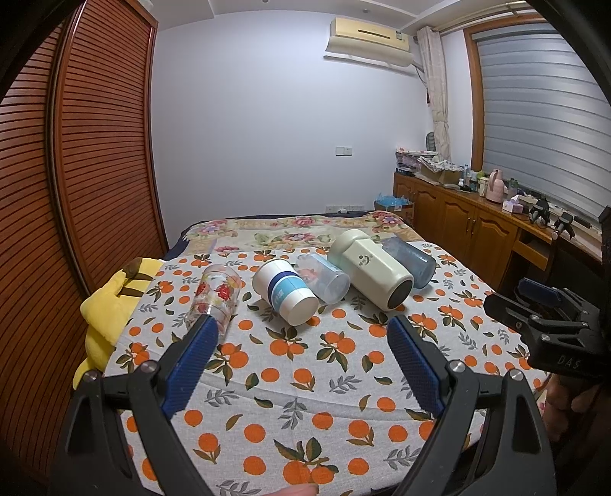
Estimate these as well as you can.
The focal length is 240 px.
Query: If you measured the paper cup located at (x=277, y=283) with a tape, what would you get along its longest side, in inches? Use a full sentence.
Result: The physical length of the paper cup located at (x=277, y=283) comes to roughly 4 in.
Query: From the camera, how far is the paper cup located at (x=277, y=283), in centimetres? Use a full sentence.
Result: From where the picture was taken, the paper cup located at (x=277, y=283) is about 32 cm away.
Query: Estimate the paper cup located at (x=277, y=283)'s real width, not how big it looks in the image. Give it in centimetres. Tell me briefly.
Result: The paper cup located at (x=277, y=283) is roughly 6 cm across.
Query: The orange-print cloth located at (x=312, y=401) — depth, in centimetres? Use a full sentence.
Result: The distance between the lens and the orange-print cloth located at (x=312, y=401) is 21 cm.
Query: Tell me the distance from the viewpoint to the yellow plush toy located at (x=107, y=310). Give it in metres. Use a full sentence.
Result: The yellow plush toy located at (x=107, y=310) sits 0.39 m from the camera.
